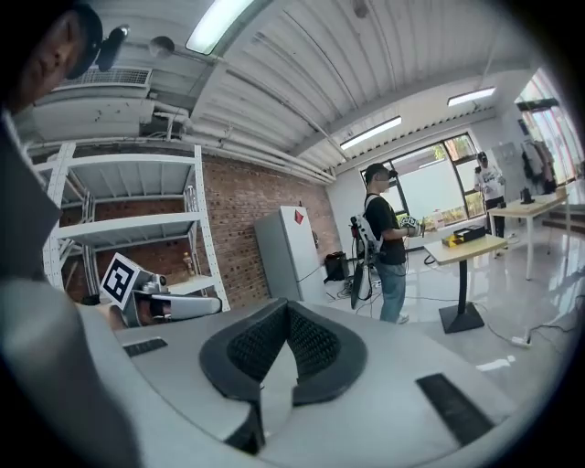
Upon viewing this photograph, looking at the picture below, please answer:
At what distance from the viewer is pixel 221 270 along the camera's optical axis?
4.718ft

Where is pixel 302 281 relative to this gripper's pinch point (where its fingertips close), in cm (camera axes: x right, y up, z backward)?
(14.5, -47.9, -134.9)

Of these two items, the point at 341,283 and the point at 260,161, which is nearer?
the point at 260,161

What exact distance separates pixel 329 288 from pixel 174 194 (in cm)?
279.6

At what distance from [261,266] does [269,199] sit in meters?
1.071

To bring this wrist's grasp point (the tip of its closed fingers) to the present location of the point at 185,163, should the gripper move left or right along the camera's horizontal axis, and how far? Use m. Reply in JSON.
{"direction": "left", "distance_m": 0.713}

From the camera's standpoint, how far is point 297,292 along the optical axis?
4.775 feet

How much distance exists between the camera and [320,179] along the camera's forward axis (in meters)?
3.522

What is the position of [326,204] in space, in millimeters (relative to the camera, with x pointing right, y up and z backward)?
(1079, 839, -3869)

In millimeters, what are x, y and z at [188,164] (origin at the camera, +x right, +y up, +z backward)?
(-704, 485, -783)

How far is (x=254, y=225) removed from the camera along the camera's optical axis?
1.794m

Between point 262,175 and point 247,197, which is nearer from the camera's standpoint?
point 247,197

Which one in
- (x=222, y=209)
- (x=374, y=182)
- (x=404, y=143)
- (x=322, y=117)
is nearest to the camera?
(x=374, y=182)

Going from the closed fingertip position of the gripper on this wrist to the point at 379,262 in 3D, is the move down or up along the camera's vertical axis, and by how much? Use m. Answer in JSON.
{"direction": "down", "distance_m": 0.180}

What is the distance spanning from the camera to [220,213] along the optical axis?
5.146ft

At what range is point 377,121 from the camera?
6.470ft

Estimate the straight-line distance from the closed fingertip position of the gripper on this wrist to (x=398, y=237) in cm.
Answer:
109.8

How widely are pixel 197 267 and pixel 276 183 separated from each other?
1.889 m

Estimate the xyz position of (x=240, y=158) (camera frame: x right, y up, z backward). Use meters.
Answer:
(-0.746, 1.150, -1.912)

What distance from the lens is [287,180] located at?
2714 millimetres

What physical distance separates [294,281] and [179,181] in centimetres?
149.0

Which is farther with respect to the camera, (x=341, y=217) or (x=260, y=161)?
(x=341, y=217)

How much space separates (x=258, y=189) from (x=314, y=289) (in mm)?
1654

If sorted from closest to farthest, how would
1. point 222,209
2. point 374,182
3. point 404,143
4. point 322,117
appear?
1. point 374,182
2. point 222,209
3. point 322,117
4. point 404,143

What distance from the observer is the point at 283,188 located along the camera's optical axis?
256.8 centimetres

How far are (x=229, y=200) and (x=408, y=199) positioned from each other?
4105mm

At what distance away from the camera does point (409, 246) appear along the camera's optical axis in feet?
9.330
